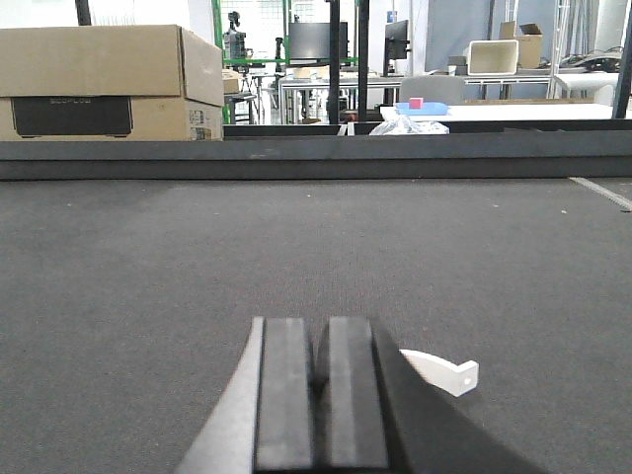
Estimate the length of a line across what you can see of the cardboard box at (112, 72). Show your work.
True size ≈ 21.2 cm
Edge pixels: (112, 27), (112, 138)
Apparent size = 138 - 27 = 111 px
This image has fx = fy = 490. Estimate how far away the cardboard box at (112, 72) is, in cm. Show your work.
Distance from the camera = focal length · true size / apparent size = 490 · 21.2 / 111 = 93.6 cm
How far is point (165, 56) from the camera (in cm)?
93.9
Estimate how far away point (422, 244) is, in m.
0.637
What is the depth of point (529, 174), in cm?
93.2
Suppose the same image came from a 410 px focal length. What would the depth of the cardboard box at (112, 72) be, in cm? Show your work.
Distance from the camera = focal length · true size / apparent size = 410 · 21.2 / 111 = 78.3 cm
